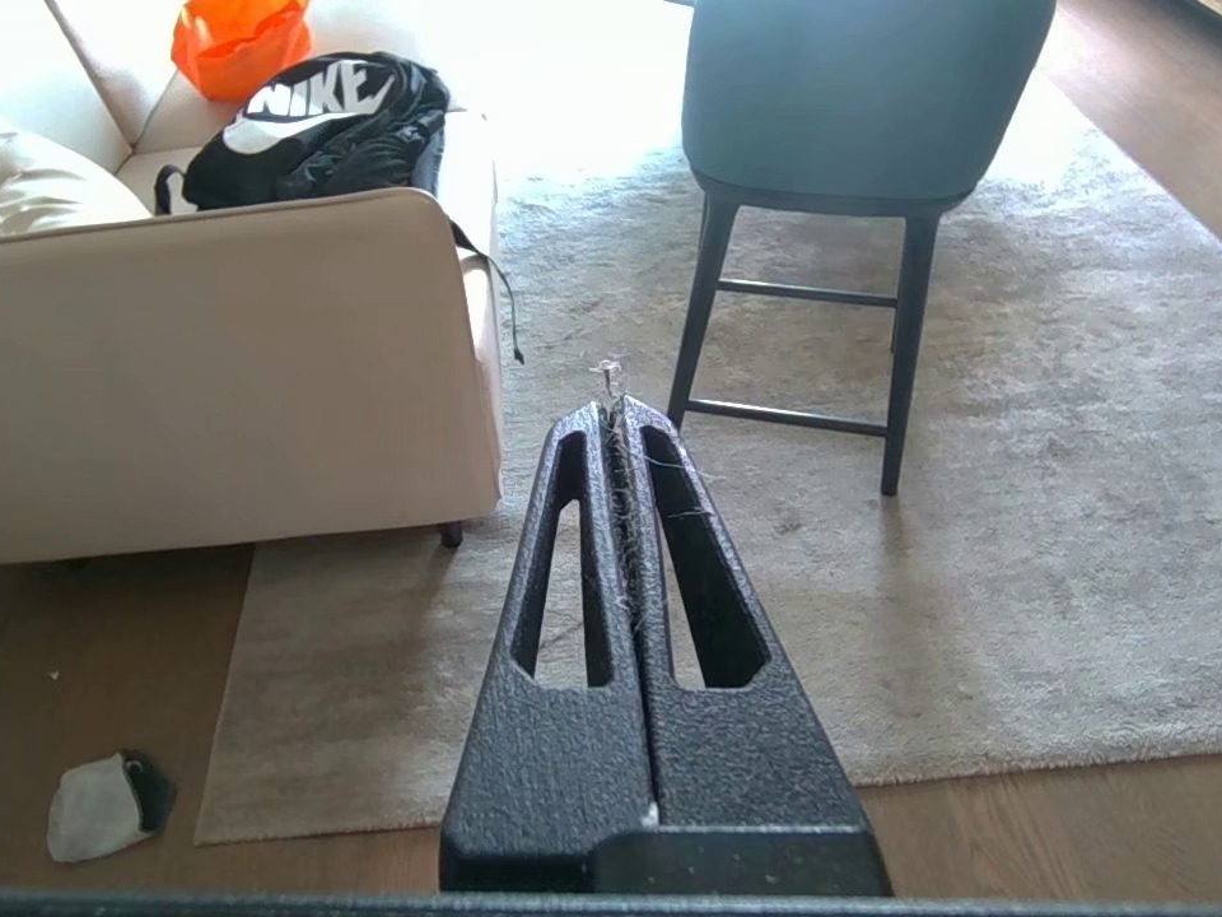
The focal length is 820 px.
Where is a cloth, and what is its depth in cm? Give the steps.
Position in the image: (91, 810)
Opposite edges: (92, 762), (122, 850)
Apparent size = √((122 − 92)² + (850 − 762)²) = 93 px
Real size ≈ 12.3 cm
Distance = focal length × real size ÷ apparent size = 820 × 12.3 ÷ 93 = 108.5 cm
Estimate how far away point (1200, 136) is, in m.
1.987
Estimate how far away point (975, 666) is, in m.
1.140
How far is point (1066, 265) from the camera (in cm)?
169.2
